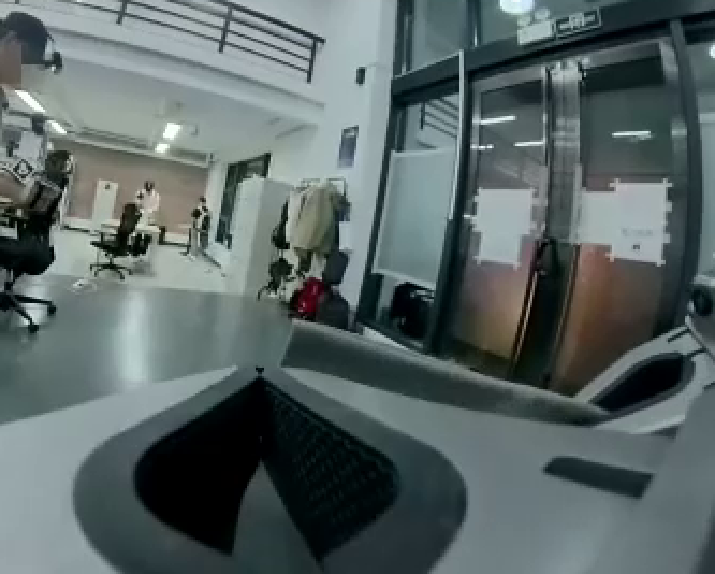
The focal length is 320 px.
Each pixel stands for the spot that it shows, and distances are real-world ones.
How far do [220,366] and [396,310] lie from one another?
1.903 metres

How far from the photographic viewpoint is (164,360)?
73.99 inches

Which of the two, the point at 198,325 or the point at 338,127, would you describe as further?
the point at 338,127

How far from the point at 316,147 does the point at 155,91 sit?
7.538 ft

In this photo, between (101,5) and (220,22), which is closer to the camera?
(101,5)

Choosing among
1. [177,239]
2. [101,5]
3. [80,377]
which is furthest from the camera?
[177,239]

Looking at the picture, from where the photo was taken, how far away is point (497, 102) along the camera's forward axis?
244.5 centimetres

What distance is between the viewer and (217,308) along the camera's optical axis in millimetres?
3269

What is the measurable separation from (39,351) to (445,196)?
3.301 m

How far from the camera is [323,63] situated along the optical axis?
389.4 cm

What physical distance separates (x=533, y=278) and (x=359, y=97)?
2.553 metres

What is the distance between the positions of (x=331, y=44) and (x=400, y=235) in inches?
113.47

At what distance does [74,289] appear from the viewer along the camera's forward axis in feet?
7.785

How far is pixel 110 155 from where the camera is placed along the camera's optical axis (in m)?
5.489

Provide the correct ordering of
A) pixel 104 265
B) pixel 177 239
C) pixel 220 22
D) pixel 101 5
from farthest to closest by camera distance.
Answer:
pixel 177 239
pixel 104 265
pixel 220 22
pixel 101 5

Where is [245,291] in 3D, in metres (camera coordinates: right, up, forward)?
(-1.500, -0.095, 4.295)

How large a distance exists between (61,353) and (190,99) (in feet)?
11.883

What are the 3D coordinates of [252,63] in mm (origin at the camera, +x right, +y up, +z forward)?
(-1130, 2652, 3113)

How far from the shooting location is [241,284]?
436.7 centimetres

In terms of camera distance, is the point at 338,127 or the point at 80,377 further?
the point at 338,127

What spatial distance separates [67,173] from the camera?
4.820ft

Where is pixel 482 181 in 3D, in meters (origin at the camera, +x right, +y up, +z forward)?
(1.052, 0.814, 2.629)

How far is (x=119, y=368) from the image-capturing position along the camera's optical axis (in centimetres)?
157.4
